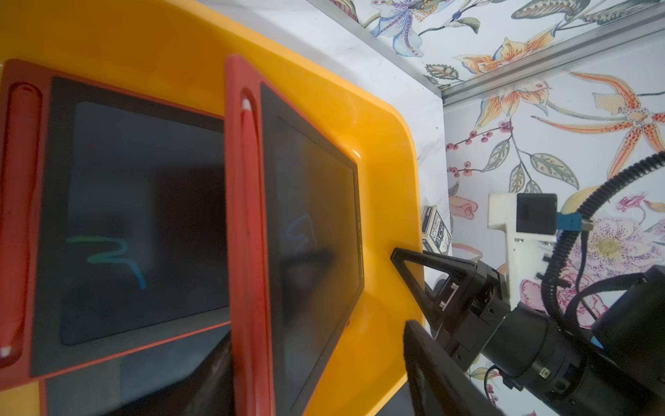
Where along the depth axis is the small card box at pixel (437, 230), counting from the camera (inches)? 16 in or so.
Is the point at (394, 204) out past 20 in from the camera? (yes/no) No
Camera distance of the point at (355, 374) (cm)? 22 cm or so.
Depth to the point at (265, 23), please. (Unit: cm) Maybe 22 cm.
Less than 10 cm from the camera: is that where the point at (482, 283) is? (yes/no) No
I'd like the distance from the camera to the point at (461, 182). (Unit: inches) That's 22 in.
